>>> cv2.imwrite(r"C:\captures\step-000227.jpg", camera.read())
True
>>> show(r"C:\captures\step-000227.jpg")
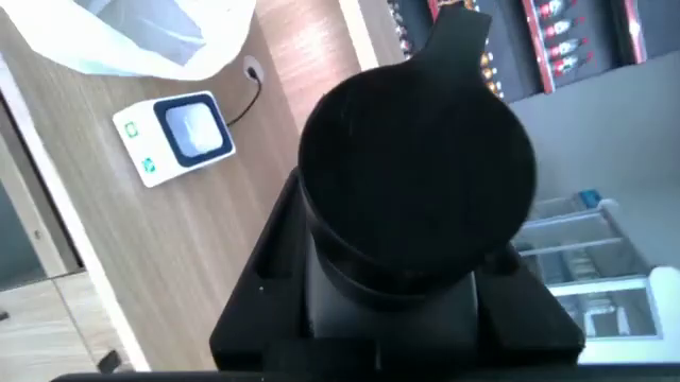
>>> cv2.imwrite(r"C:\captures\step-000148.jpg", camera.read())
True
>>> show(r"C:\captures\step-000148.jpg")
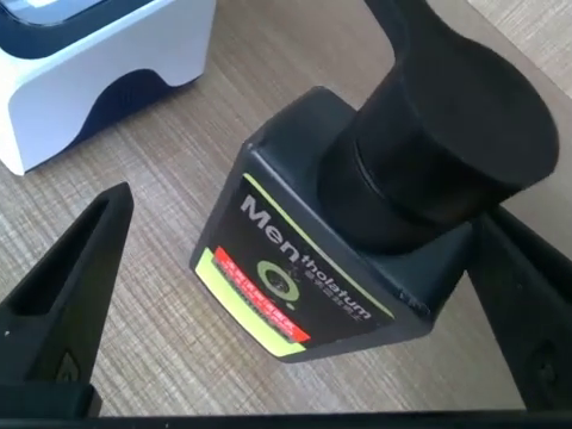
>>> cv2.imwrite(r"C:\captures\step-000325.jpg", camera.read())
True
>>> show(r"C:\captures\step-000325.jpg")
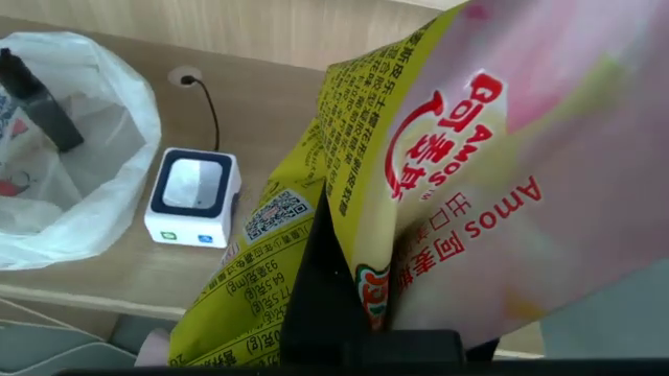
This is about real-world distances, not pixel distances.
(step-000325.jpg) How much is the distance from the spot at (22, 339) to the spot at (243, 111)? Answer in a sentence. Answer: A string stretched from the spot at (22, 339) to the spot at (243, 111) would measure 94.6 cm.
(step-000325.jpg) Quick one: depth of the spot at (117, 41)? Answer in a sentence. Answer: From the lens, the spot at (117, 41) is about 63.2 cm away.
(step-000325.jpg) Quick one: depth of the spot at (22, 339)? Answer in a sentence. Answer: The distance from the camera to the spot at (22, 339) is 92.8 cm.
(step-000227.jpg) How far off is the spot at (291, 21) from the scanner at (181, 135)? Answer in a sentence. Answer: The direct distance between the scanner at (181, 135) and the spot at (291, 21) works out to 40.8 cm.
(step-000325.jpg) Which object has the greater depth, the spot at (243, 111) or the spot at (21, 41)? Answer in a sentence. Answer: For the spot at (243, 111) versus the spot at (21, 41), the deeper object is the spot at (243, 111).
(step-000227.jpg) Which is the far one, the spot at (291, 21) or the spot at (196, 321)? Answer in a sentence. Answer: As for the spot at (291, 21) and the spot at (196, 321), the farther away is the spot at (291, 21).
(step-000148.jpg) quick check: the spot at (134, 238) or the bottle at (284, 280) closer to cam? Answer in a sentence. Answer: Of the spot at (134, 238) and the bottle at (284, 280), the shallower in depth is the bottle at (284, 280).
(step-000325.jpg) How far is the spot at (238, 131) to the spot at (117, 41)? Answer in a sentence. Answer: A straight line from the spot at (238, 131) to the spot at (117, 41) would be 31.4 cm long.
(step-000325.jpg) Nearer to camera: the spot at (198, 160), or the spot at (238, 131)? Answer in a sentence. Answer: From the camera's viewpoint, the closer of the spot at (198, 160) and the spot at (238, 131) is the spot at (198, 160).
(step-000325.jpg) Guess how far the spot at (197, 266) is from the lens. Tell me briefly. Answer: The depth at the spot at (197, 266) is 43.5 cm.
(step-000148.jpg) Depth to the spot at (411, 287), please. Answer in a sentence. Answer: Relative to the camera, the spot at (411, 287) sits at a depth of 9.1 cm.
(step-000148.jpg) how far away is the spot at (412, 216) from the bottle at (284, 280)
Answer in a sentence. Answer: A string stretched from the bottle at (284, 280) to the spot at (412, 216) would measure 4.9 cm.
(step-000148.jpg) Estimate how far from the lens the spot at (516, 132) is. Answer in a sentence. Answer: The camera is separated from the spot at (516, 132) by 6.8 cm.
